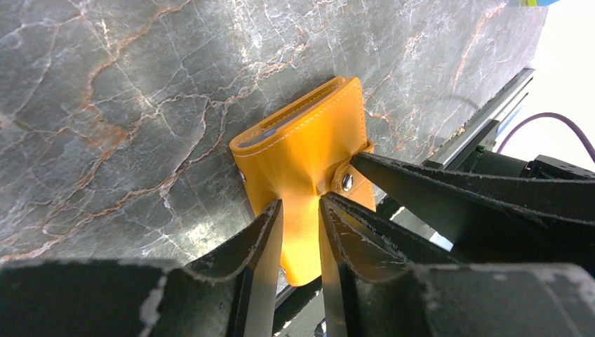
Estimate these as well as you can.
I'd like the distance from the camera to point (323, 137). Answer in mm. No need to be exact. Reply in plain English.
Point (323, 137) has a depth from the camera of 145 millimetres.

Who's farther from the camera here, point (180, 20) or point (281, 125)? Reply in plain English.
Of point (180, 20) and point (281, 125), the one with the larger depth is point (281, 125).

So how far is point (281, 125) from point (120, 46)? Answer in mm. No need to be exact. Reply in plain English.
From point (281, 125) to point (120, 46) it is 63 millimetres.

